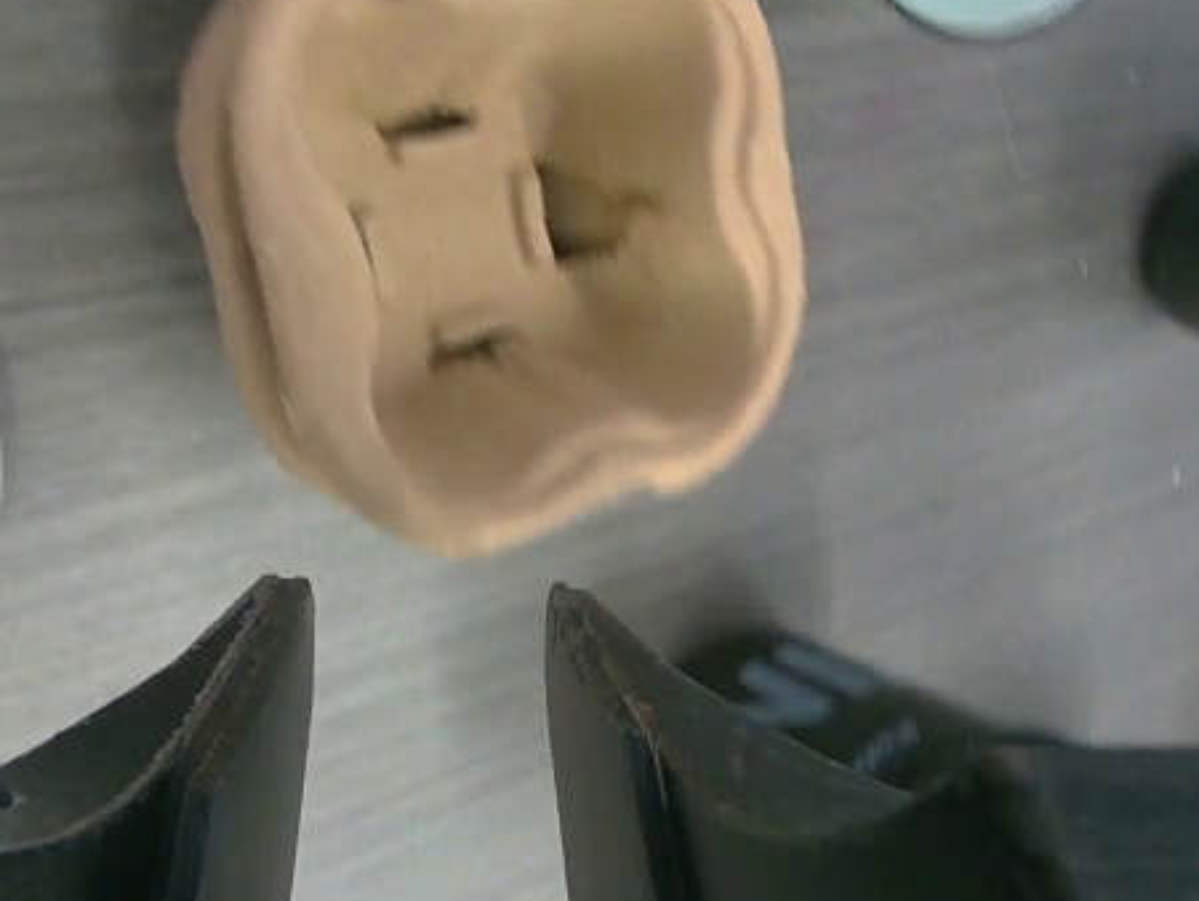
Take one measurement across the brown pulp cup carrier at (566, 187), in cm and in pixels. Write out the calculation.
True size ≈ 10.9 cm
Endpoints: (191, 196), (790, 182)
Size in pixels = √((790 - 191)² + (196 - 182)²) = 599 px
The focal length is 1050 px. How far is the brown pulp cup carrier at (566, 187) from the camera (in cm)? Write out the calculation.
Distance from the camera = focal length · true size / size in pixels = 1050 · 10.9 / 599 = 19.1 cm
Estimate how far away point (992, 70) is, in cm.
29.5
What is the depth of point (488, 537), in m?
0.175
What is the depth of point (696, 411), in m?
0.198
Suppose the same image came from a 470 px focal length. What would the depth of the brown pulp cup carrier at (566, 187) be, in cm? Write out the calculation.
Distance from the camera = focal length · true size / size in pixels = 470 · 10.9 / 599 = 8.6 cm
